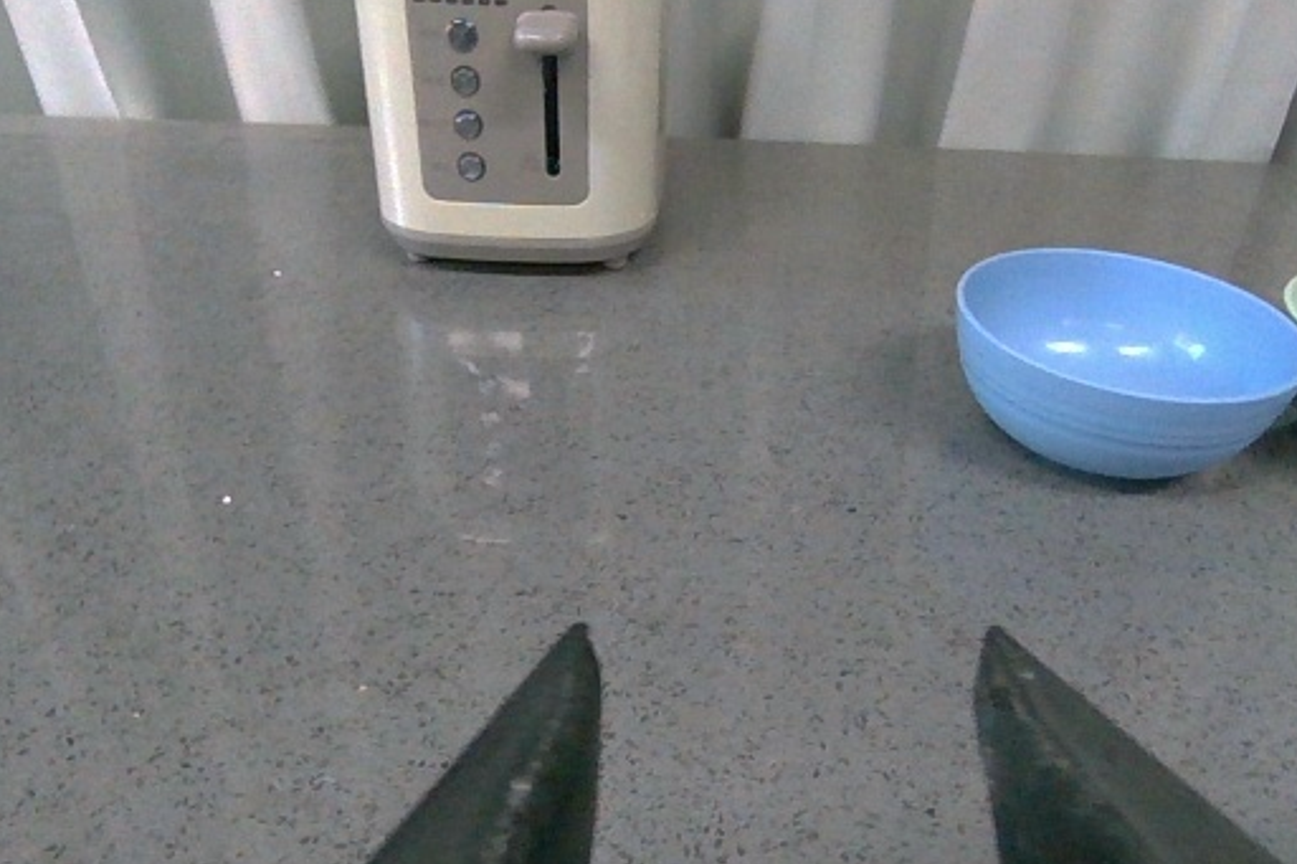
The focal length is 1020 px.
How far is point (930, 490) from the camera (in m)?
0.388
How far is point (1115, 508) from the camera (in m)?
0.383
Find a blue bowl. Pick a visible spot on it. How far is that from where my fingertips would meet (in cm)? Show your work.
Where the fingertips would meet: pixel (769, 661), depth ≈ 10.2 cm
Blue bowl: pixel (1133, 368), depth ≈ 43.9 cm
Ahead = object depth - fingertip depth = 43.9 - 10.2 = 33.7 cm
Right of the fingertips ≈ 18.8 cm
Down from the fingertips ≈ -5.6 cm
Distance = sqrt(ahead^2 + right^2 + down^2) = sqrt(33.7^2 + 18.8^2 + (-5.6)^2) = 39.0 cm
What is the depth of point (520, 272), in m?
0.551
